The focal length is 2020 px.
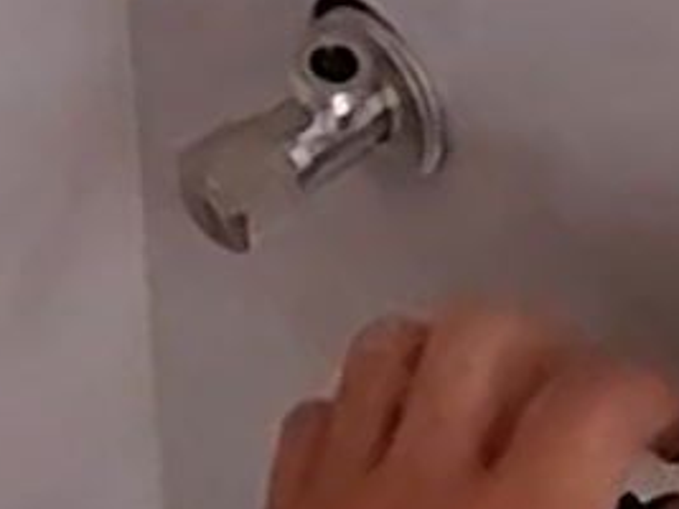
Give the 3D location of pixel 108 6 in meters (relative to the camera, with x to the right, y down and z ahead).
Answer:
(-0.067, -0.072, 0.580)

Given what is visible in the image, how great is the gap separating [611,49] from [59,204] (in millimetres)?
229

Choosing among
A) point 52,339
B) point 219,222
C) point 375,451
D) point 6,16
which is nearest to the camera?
point 375,451

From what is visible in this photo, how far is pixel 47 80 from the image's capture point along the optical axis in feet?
1.92

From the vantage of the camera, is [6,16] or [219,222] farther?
[6,16]

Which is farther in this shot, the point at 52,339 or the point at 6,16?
the point at 52,339

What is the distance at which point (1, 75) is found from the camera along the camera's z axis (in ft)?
1.89

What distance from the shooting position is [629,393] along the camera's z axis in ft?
1.36

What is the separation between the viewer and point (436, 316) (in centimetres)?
44.2

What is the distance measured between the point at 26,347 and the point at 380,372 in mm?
225

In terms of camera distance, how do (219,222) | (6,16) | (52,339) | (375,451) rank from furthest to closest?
(52,339) > (6,16) > (219,222) > (375,451)

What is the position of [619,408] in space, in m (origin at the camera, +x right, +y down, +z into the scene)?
(0.055, 0.031, 0.411)

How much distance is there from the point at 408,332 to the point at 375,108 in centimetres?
8.1

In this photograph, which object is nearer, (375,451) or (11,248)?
(375,451)

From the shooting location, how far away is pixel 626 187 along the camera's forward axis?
1.495ft

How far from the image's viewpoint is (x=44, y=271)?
0.63 meters

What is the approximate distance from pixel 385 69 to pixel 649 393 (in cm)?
12.4

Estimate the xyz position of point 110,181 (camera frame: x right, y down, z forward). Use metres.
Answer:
(-0.071, -0.023, 0.626)

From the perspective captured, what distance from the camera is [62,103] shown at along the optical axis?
0.59 meters

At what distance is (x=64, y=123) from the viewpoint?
0.60 m

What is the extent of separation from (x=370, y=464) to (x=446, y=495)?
2.4 cm

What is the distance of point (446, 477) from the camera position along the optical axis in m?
0.41
